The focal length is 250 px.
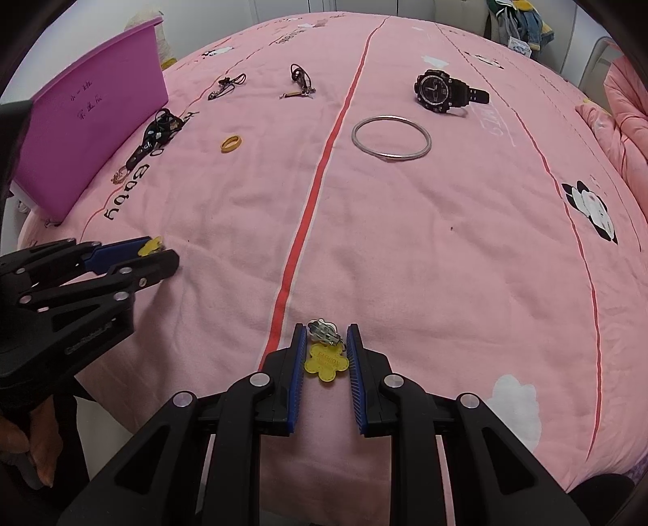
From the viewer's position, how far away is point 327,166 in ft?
0.584

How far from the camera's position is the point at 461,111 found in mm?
220

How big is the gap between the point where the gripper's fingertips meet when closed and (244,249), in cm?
7.7

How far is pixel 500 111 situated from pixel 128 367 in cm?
49.6

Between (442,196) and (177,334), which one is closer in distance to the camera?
(177,334)

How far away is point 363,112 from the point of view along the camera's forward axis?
216 millimetres

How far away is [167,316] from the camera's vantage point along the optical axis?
0.133 meters

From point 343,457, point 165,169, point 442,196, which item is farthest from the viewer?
point 165,169

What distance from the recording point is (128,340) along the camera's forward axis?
12.6 cm

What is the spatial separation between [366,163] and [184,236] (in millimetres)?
149

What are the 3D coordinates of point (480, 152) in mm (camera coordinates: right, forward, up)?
(150, 185, 120)

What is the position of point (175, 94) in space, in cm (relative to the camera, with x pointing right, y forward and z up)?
(-28.1, 30.7, 34.0)

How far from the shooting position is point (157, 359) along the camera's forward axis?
121mm

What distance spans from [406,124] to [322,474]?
283 mm

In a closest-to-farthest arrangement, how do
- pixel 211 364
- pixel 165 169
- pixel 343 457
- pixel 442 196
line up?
pixel 343 457
pixel 211 364
pixel 442 196
pixel 165 169

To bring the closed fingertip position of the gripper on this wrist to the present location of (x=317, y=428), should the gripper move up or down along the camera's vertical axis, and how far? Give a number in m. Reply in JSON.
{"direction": "down", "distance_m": 0.037}

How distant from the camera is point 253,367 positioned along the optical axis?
0.387 ft

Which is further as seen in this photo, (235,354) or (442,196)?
(442,196)

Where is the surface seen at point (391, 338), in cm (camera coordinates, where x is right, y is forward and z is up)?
(3.3, 12.1, -3.2)

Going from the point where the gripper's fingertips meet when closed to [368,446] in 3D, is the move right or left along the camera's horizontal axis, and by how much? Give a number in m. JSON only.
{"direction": "right", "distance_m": 0.020}

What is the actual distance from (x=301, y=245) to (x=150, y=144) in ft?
0.870

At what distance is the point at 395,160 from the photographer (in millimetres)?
179

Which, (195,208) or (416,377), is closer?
(416,377)

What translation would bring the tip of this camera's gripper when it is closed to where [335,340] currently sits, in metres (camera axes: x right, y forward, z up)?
(0.003, -0.011, 0.005)

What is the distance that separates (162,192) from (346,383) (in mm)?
219

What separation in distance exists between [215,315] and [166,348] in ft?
0.131

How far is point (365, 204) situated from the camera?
0.523 feet
